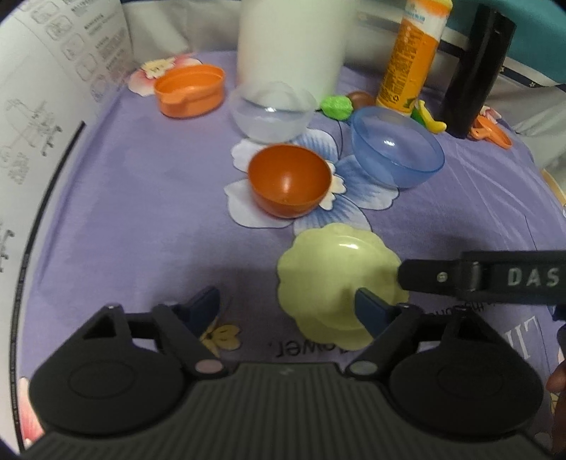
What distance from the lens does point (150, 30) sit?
1.067 feet

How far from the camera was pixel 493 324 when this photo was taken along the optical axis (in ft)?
0.568

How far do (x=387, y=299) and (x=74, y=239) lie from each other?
264 millimetres

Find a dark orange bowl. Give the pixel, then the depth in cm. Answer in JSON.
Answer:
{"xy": [288, 180], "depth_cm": 22.1}

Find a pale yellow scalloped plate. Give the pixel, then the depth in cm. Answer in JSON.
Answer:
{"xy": [335, 279], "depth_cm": 18.5}

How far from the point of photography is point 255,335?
159 mm

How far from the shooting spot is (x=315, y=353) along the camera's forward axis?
156 mm

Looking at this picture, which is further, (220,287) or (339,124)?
(339,124)

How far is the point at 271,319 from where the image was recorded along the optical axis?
0.547 feet

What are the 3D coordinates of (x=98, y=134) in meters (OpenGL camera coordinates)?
(-0.223, 0.110, -0.241)

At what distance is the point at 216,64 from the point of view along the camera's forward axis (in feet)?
1.154

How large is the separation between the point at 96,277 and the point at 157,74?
1.106 feet

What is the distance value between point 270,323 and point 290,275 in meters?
0.038

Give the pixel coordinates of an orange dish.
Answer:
[191, 90]

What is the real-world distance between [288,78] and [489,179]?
315 millimetres

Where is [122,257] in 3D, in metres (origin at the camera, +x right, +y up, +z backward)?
(-0.127, -0.024, -0.176)

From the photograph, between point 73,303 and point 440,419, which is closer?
point 440,419

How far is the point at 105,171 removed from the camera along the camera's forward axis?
0.219 metres

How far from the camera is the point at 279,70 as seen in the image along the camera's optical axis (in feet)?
0.880

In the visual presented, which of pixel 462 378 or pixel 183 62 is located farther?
pixel 183 62

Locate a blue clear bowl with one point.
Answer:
[396, 147]
